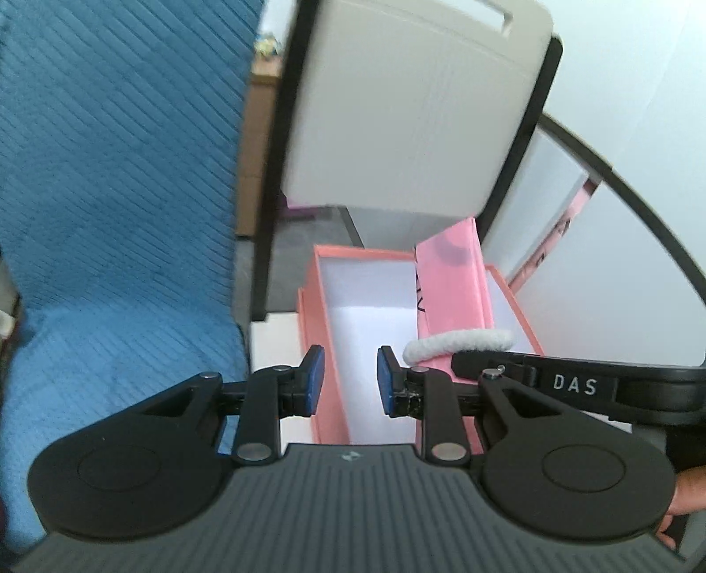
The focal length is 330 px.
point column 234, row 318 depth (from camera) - 0.507m
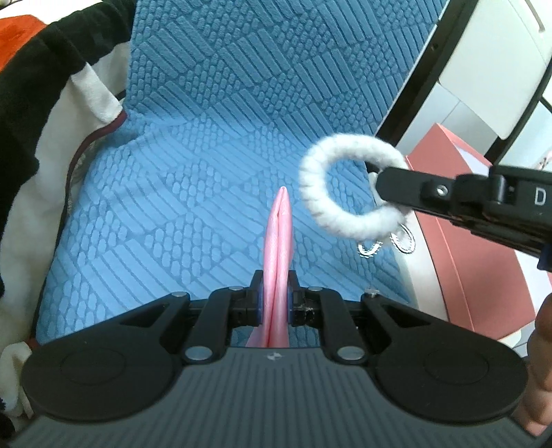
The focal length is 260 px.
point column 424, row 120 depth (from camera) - 0.742m
